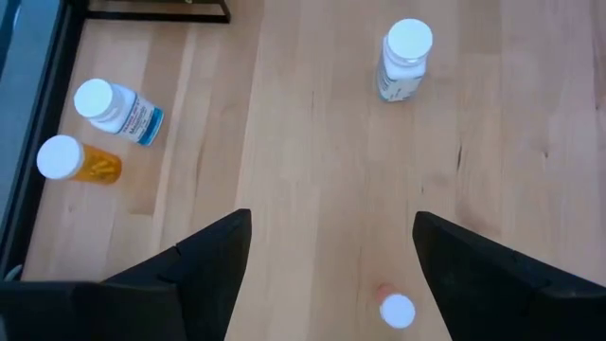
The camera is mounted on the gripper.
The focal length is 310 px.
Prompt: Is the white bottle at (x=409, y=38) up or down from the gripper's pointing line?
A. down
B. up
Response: B.

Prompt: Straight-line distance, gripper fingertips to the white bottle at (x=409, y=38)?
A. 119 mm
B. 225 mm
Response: B.

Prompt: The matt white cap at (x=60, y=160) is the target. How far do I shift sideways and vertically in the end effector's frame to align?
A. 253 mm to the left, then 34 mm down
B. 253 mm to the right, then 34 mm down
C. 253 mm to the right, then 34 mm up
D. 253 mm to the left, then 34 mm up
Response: A.

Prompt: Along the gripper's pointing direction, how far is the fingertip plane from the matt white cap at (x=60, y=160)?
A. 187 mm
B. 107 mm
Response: A.

